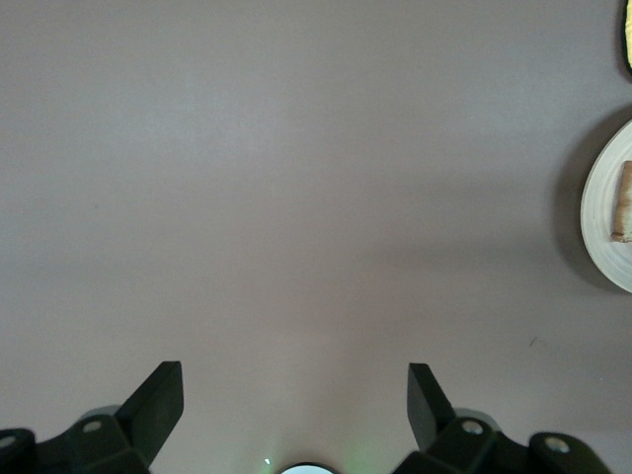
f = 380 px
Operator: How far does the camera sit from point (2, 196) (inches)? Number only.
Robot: 24.4
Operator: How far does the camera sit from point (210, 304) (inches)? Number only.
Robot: 25.4
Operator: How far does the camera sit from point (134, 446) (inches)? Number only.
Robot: 4.6
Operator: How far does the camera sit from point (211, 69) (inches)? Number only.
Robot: 22.0
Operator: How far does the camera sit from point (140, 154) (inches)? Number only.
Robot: 23.4
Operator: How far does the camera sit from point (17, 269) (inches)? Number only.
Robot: 25.5
